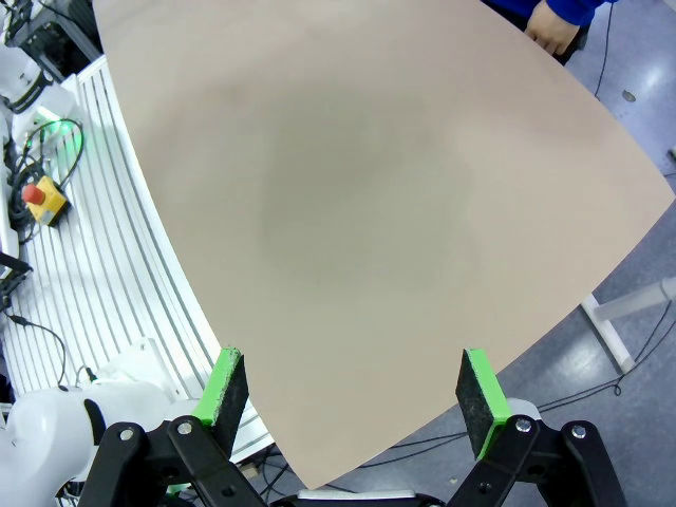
(1) Of the spot at 401,277 and the spot at 579,351, which one is farther from the camera?
Solution: spot at 579,351
(2) What's the depth of the spot at 561,170 in this frame, in m? A rough figure will do. Leave out the unit.
Solution: 0.40
(3) How far back from the lens is the spot at 475,223, in m? A rough figure will do. Leave out the unit.
Solution: 0.40
(4) distance camera the spot at 457,474
I need it in m. A rough figure will do. Leave out the unit.
Solution: 1.10
(5) Give me the direct distance from the spot at 475,223 to the spot at 501,370. I need it in m. A rough figure will do. Leave out the unit.
Solution: 0.16
(6) Give the depth of the spot at 420,263 relative to the camera. I need it in m. A rough figure will do. Leave out the unit.
Solution: 0.40
(7) i need the depth for the spot at 501,370
I need it in m. A rough figure will do. Leave out the unit.
Solution: 0.35
